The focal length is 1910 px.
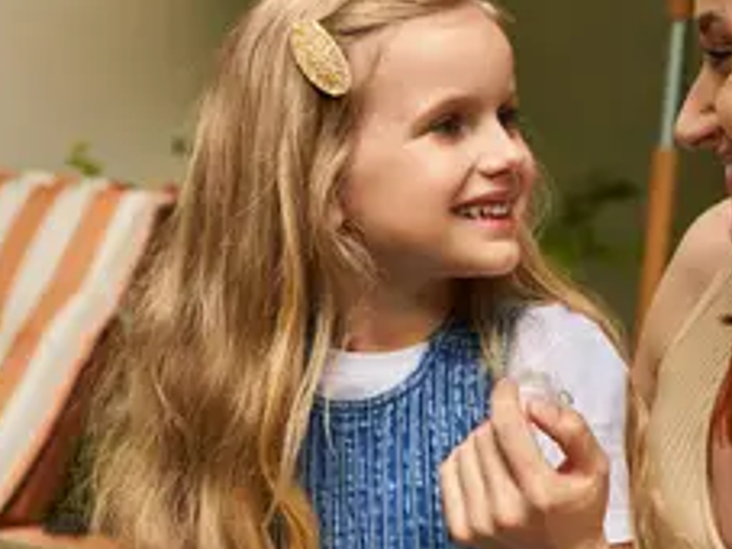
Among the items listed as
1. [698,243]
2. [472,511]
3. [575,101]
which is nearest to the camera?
[472,511]

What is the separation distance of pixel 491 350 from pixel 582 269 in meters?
3.14

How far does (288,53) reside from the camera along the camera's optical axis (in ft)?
5.33

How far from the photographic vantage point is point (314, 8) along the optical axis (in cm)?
163

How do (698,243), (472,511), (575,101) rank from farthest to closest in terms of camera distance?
(575,101) → (698,243) → (472,511)

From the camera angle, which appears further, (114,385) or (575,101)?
(575,101)

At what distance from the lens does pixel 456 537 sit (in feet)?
4.77

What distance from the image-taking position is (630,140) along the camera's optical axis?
490cm

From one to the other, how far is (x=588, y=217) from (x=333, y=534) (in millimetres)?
3248

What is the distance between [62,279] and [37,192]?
10.2 inches

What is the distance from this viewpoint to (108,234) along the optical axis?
390cm

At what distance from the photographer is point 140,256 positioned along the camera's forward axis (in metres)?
3.85

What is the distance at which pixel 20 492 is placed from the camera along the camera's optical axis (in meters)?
3.58

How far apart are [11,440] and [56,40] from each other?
1.36m

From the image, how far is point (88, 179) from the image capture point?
421 centimetres

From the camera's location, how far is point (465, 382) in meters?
1.66

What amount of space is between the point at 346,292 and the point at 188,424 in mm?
183

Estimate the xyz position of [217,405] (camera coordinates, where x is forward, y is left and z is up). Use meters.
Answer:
(1.66, 0.13, -0.11)

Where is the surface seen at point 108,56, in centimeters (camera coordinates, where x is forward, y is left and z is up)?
(472, 63, 53)

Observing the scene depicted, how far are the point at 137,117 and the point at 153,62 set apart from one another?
0.46 ft

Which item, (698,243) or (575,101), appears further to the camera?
(575,101)

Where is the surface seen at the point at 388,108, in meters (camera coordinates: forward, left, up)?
(1.60, -0.02, 0.14)
